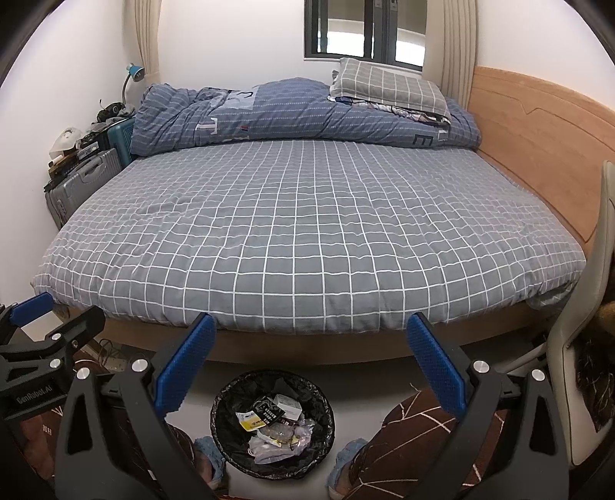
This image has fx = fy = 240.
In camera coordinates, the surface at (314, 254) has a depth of four hundred thirty-two millimetres.
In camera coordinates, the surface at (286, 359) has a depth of five hundred thirteen millimetres.
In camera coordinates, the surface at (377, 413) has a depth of six hundred thirty-three millimetres.
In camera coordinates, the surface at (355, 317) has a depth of three hundred seventy-eight millimetres.
